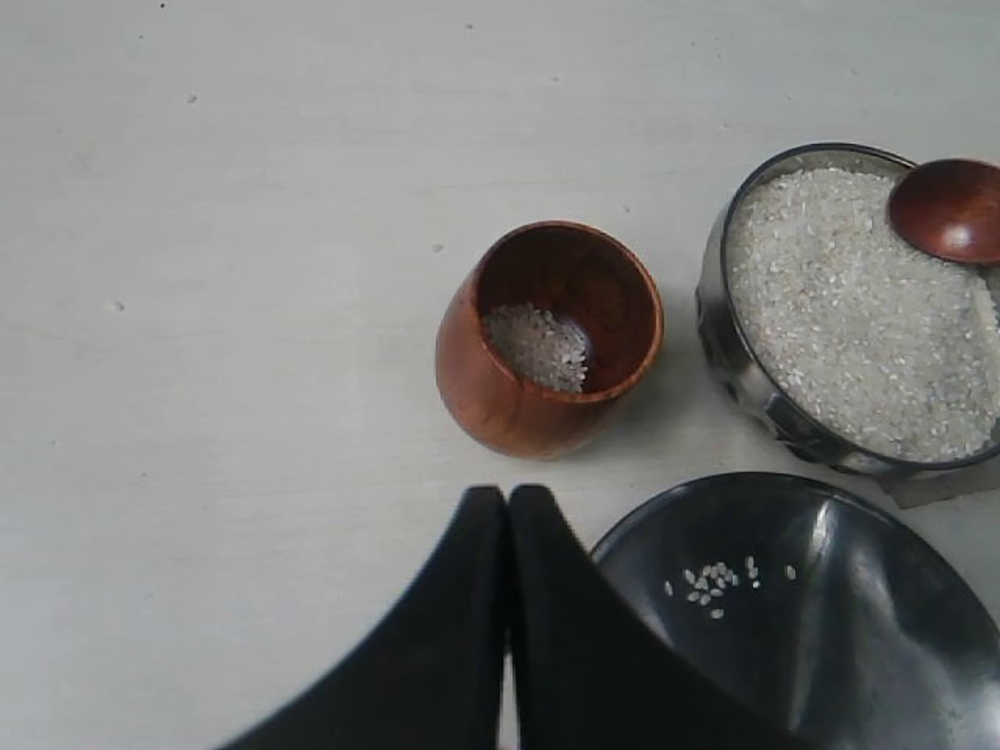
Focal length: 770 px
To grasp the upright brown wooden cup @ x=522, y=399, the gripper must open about 85 millimetres.
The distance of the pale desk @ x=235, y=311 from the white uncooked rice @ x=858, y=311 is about 245 millimetres.
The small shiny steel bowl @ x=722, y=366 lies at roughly 295 millimetres from the camera.
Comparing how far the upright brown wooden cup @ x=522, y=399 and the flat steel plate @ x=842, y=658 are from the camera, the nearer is the upright brown wooden cup.
